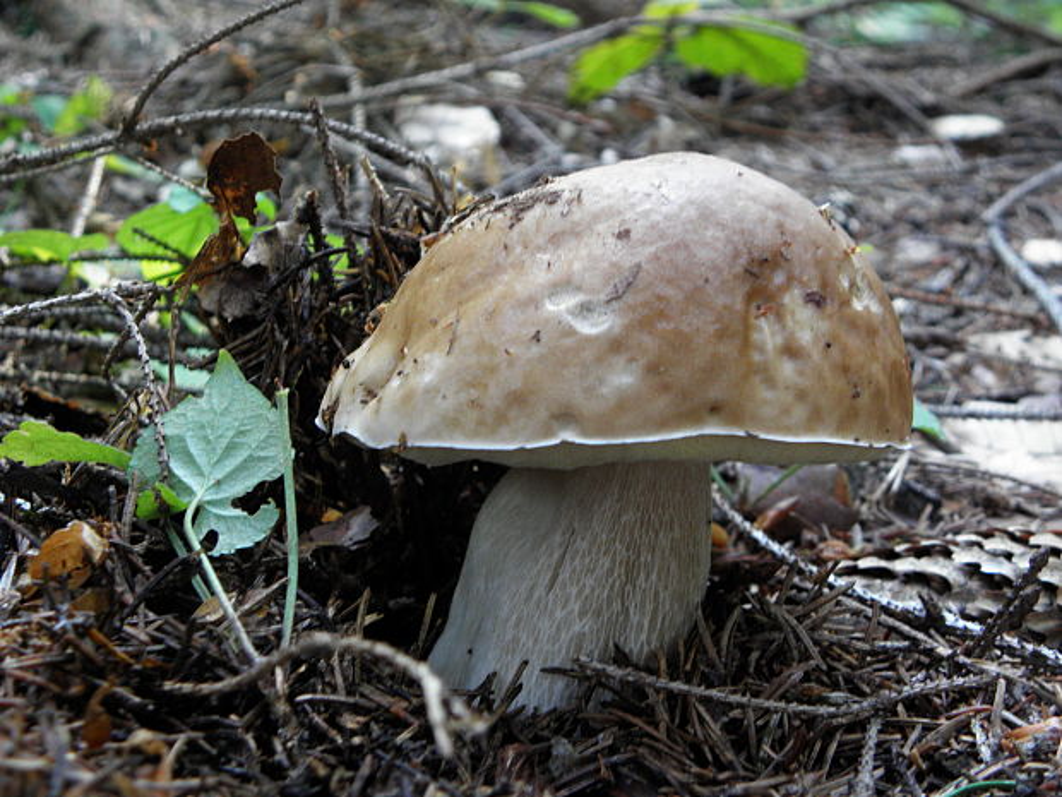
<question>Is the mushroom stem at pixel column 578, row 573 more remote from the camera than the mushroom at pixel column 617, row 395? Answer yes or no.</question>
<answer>Yes.</answer>
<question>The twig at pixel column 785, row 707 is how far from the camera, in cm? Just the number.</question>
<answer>23.1</answer>
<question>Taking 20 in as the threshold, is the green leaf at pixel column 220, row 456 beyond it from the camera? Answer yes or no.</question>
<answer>No.</answer>
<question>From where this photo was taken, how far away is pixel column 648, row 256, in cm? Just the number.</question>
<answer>22.0</answer>
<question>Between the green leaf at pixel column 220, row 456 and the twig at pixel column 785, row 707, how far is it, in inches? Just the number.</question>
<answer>4.8</answer>
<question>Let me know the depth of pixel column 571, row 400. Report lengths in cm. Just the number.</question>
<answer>21.0</answer>
